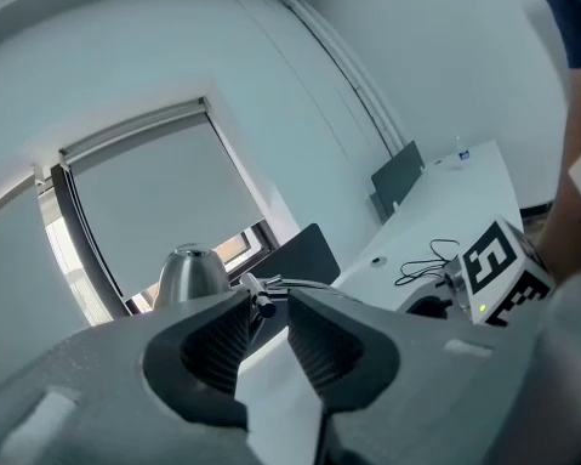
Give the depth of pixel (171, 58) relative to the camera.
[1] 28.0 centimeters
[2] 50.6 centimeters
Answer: [2]
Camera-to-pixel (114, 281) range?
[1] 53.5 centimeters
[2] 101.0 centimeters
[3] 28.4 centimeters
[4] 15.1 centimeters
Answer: [1]
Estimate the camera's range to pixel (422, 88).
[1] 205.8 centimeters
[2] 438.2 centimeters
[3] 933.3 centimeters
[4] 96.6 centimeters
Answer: [4]
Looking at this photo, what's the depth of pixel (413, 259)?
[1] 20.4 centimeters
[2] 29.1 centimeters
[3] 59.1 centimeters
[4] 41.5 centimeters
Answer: [3]
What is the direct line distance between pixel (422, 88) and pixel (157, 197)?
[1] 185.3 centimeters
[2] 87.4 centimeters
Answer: [1]
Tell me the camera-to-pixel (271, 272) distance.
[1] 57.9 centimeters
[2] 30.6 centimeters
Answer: [1]
